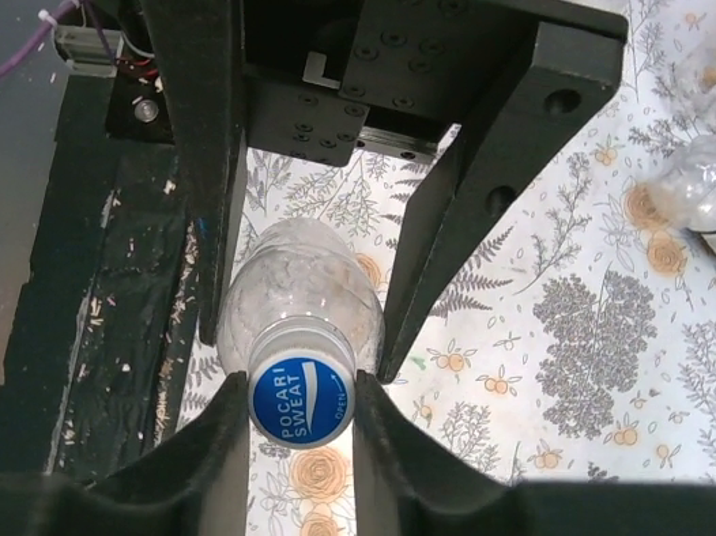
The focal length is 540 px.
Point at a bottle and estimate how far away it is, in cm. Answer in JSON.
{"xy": [300, 327], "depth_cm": 15.2}
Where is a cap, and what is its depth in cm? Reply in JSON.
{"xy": [302, 363], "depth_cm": 13.6}
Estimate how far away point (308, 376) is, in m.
0.14
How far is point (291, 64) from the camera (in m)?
0.16
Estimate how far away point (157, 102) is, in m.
0.45
